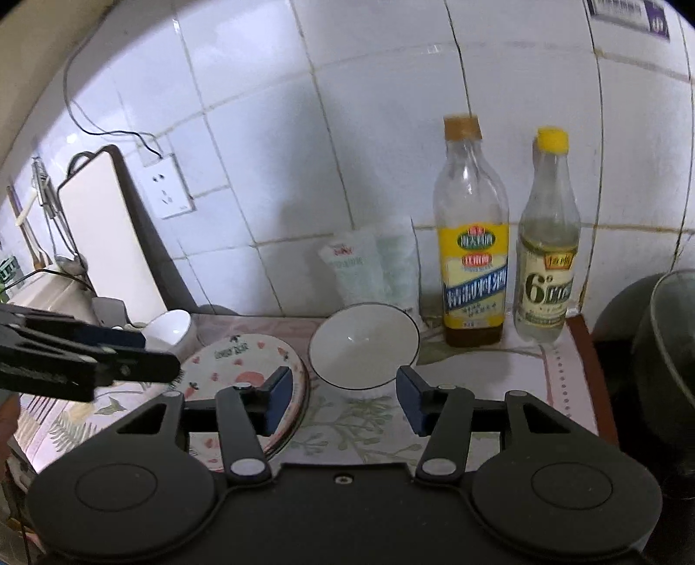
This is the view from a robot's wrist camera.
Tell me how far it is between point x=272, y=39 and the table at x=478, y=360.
0.438 m

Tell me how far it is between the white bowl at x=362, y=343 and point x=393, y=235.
0.130 m

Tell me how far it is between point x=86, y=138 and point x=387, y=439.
0.672 m

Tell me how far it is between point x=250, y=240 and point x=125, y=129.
0.285 m

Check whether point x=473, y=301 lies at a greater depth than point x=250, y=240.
no

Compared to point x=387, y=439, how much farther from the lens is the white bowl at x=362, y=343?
0.072 m

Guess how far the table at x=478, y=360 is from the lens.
0.352 m

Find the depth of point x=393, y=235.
0.362 m

